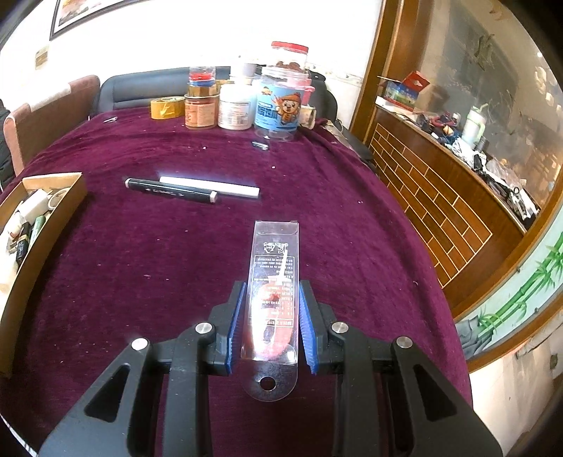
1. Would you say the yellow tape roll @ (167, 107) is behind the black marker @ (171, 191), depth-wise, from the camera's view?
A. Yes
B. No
A
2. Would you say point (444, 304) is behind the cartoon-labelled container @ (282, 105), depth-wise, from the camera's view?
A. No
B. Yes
A
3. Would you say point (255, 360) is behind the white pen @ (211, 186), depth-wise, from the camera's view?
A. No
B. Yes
A
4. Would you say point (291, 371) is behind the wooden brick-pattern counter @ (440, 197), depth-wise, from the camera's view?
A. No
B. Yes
A
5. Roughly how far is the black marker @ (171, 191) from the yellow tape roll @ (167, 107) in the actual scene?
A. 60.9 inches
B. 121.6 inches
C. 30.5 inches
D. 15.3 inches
D
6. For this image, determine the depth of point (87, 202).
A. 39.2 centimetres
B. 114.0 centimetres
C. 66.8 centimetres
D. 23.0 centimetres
D
